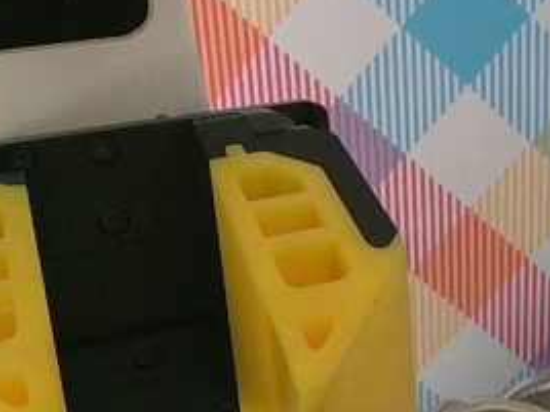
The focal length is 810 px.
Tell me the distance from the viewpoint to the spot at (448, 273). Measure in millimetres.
approx. 823 mm
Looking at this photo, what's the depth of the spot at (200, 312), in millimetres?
approx. 175 mm
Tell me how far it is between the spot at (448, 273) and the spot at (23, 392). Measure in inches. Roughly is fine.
approx. 30 in
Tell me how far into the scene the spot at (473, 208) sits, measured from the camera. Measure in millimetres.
approx. 802 mm
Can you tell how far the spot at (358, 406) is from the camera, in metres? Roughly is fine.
approx. 0.11 m
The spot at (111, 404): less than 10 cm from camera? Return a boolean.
false
